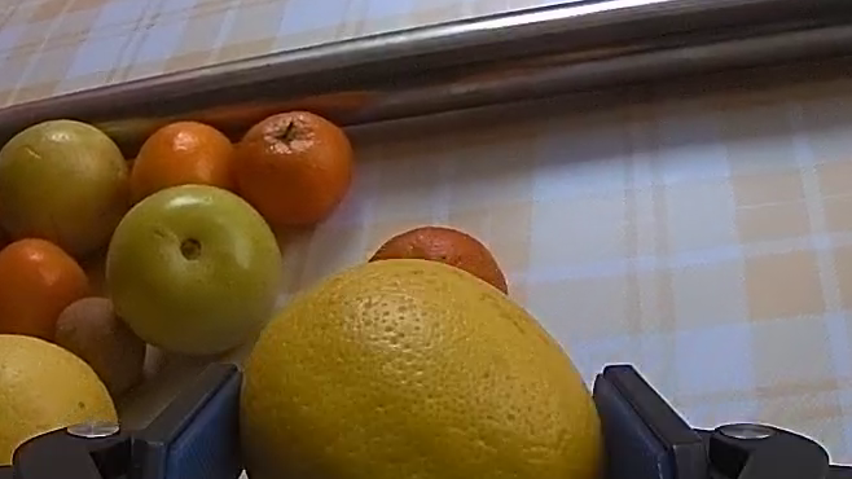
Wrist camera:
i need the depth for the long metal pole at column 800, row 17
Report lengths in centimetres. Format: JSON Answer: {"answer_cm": 26.5}
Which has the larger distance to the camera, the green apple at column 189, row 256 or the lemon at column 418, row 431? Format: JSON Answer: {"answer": "green apple"}
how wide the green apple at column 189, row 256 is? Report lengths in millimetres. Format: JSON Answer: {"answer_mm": 47}
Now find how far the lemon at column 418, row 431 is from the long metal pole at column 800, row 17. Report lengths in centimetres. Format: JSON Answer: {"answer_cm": 20.3}
